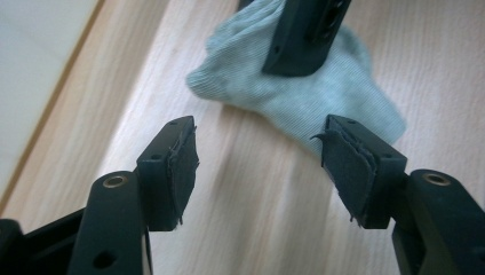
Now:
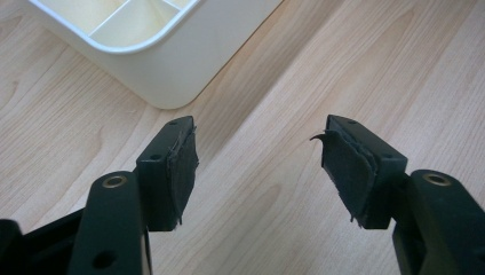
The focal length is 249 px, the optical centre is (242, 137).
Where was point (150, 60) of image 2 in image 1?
out of view
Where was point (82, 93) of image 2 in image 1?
out of view
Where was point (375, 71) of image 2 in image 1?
[208, 185]
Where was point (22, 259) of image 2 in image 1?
on the gripper
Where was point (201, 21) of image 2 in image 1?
out of view
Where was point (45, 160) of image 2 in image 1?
out of view
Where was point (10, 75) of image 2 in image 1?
out of view
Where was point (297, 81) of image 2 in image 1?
hidden
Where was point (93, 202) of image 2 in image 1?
on the gripper
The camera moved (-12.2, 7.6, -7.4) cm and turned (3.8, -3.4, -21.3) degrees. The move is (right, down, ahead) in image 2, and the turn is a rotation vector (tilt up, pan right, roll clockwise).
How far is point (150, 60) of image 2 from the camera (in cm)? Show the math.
Same point in image 1: out of view, so can't triangulate
Estimated depth ~ 12.7 cm
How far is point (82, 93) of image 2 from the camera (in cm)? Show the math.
Same point in image 1: out of view, so can't triangulate
Estimated depth ~ 20.2 cm
